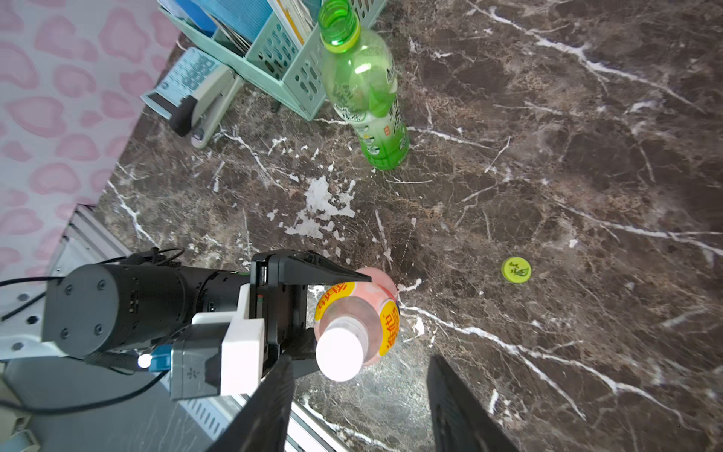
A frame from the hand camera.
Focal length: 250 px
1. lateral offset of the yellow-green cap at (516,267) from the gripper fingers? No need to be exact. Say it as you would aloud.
nineteen centimetres right
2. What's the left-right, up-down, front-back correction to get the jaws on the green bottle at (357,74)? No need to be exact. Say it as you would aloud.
zero centimetres left, ten centimetres up, eighteen centimetres forward
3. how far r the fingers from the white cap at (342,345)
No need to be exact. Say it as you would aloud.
six centimetres
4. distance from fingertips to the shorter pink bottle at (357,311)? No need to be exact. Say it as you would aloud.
nine centimetres
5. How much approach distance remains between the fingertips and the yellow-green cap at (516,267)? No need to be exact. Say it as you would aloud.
twenty centimetres
